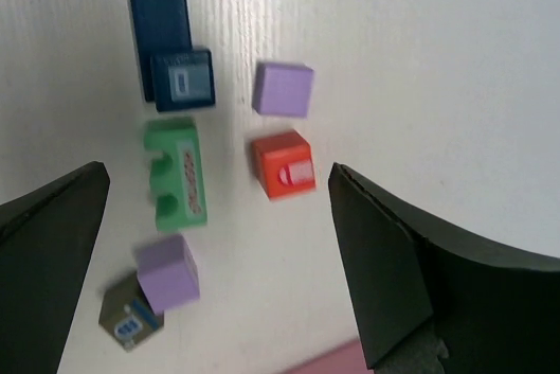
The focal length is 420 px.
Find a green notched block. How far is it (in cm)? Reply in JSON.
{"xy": [177, 174], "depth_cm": 23.0}
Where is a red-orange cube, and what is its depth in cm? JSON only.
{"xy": [283, 165], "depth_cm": 23.9}
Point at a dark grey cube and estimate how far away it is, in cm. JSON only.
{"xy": [127, 322], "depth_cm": 25.0}
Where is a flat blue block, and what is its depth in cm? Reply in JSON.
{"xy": [157, 25], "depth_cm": 22.2}
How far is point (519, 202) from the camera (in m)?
0.310
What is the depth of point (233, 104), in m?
0.256
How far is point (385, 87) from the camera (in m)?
0.269
